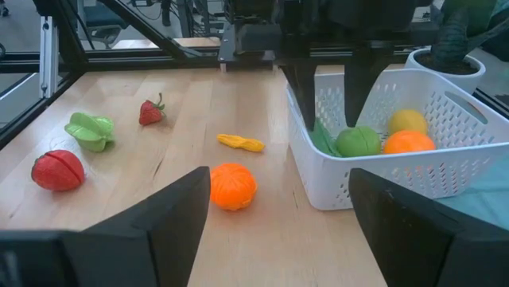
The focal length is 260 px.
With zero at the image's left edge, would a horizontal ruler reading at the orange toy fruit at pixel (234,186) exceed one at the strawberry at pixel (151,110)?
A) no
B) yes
B
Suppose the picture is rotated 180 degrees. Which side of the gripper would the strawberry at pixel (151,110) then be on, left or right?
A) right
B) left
A
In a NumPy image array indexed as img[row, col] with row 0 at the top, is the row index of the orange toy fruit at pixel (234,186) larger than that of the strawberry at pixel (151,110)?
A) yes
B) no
A
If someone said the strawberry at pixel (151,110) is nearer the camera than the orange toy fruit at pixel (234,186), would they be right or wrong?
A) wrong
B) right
A
